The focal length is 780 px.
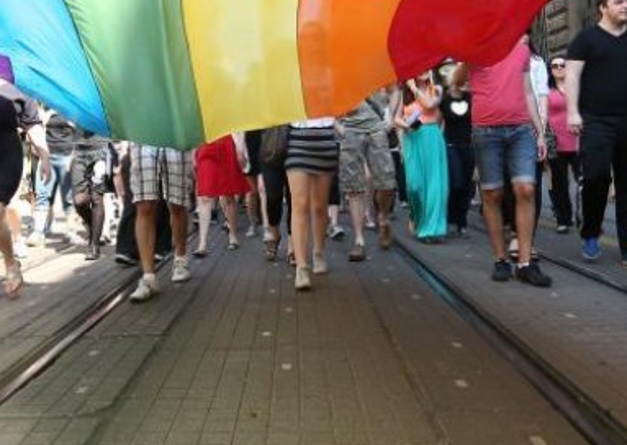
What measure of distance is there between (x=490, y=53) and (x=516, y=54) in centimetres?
229

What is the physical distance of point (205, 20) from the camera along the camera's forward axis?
2.65 meters

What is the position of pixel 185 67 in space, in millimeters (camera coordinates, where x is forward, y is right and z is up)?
(2859, -475, 578)

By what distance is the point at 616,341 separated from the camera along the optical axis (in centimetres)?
397

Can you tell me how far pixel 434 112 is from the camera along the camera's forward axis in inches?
307

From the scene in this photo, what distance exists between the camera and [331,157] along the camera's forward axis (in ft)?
19.7

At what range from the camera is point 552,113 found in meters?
8.71

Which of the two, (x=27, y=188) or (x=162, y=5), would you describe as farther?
(x=27, y=188)

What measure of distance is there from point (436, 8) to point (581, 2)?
1822 cm

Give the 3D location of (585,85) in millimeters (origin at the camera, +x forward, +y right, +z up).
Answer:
(6073, 2155, 1086)

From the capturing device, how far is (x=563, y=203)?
855cm

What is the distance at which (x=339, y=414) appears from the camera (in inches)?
120

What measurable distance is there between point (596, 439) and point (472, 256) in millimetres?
4307

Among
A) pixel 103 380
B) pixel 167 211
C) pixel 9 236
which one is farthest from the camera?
pixel 167 211

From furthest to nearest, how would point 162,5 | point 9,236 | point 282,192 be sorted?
point 282,192, point 9,236, point 162,5

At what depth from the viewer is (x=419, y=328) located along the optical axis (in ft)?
14.4

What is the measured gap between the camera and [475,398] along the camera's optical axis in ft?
10.4

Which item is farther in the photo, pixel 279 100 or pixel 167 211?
pixel 167 211

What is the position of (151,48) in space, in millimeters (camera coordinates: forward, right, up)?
(2700, -571, 616)

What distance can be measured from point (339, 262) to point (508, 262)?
5.73 ft

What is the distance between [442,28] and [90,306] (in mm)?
3157

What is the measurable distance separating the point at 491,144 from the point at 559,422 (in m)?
3.02

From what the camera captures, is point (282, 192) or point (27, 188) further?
point (27, 188)
